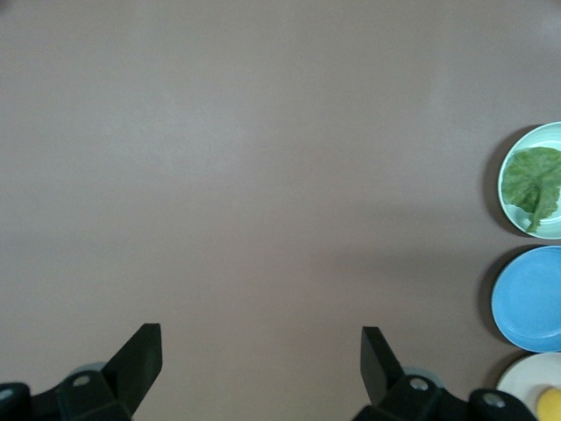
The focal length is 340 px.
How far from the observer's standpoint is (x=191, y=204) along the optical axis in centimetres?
61.3

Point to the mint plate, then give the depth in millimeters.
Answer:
(507, 188), 593 millimeters

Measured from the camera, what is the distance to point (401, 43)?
0.57m

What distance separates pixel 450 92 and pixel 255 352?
0.58 meters

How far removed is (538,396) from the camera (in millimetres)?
627

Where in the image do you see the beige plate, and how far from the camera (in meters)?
(521, 386), 0.627 meters

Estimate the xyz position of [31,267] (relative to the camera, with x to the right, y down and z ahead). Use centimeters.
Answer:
(-47.1, 9.9, 63.2)

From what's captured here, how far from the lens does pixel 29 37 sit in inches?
22.92

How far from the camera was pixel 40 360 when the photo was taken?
0.65 metres

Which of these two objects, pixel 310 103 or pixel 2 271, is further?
pixel 2 271

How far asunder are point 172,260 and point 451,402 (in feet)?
1.91

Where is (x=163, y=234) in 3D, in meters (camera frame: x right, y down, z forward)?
(-0.219, 0.037, 0.620)

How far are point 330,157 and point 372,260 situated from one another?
201 millimetres

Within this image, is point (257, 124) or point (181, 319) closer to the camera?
point (257, 124)

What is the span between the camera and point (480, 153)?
0.59m

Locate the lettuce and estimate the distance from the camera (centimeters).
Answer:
(535, 180), 58.9 centimeters

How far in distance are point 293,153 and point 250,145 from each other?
0.08 metres

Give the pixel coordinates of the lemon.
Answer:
[552,406]

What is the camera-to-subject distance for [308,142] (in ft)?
1.96

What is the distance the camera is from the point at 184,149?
602mm
